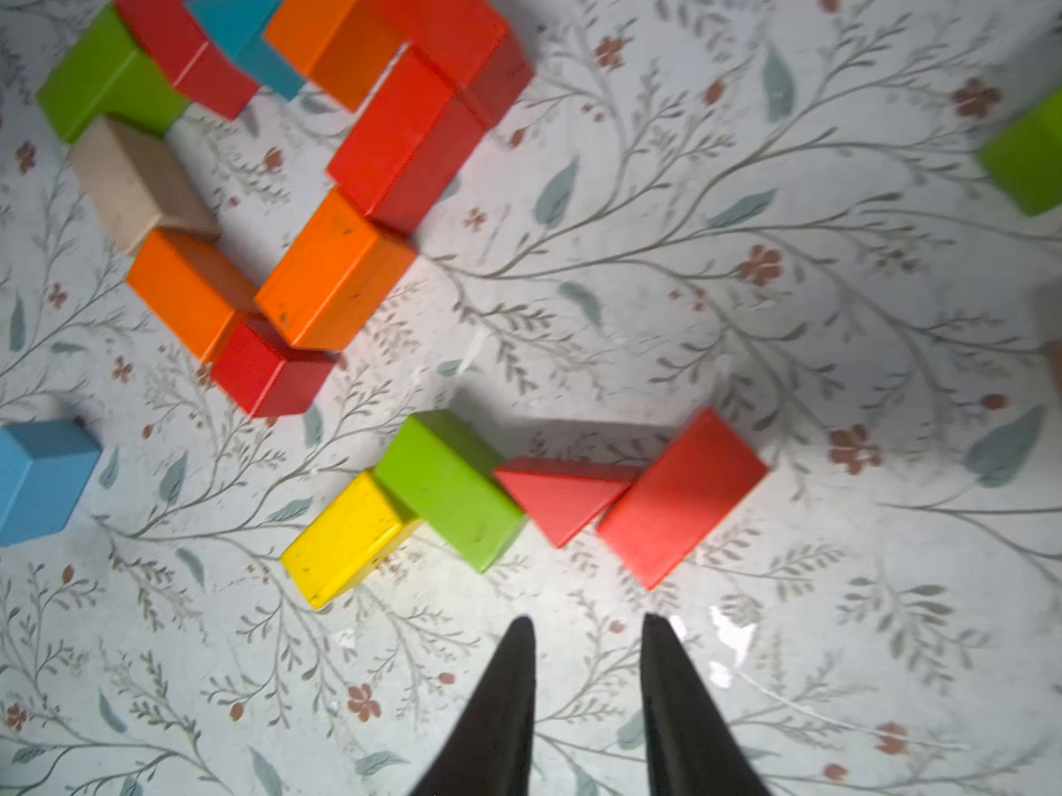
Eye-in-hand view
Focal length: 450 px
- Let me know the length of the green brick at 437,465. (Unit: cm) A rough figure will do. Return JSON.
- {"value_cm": 6}
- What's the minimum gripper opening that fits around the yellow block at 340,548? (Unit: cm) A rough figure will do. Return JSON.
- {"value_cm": 3}
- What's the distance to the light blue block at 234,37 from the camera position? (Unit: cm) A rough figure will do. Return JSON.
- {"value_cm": 20}
